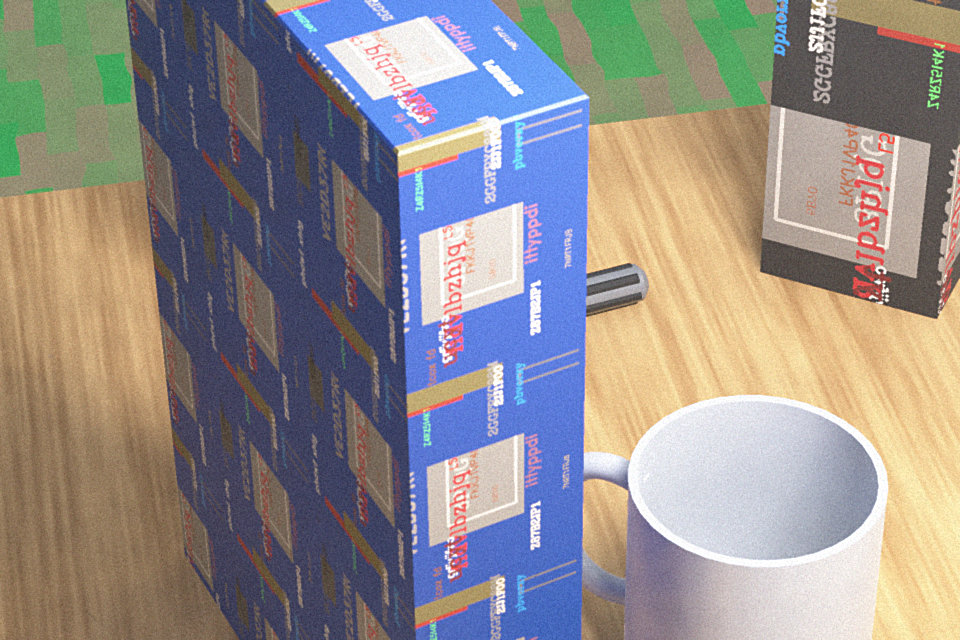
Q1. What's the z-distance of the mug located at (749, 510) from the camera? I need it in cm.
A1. Roughly 102.5 centimetres

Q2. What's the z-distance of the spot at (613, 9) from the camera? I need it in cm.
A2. Roughly 254.7 centimetres

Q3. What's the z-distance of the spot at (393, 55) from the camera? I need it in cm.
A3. Roughly 77.1 centimetres

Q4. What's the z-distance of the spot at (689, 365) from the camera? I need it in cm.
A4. Roughly 116.6 centimetres

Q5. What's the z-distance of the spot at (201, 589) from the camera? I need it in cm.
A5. Roughly 106.2 centimetres

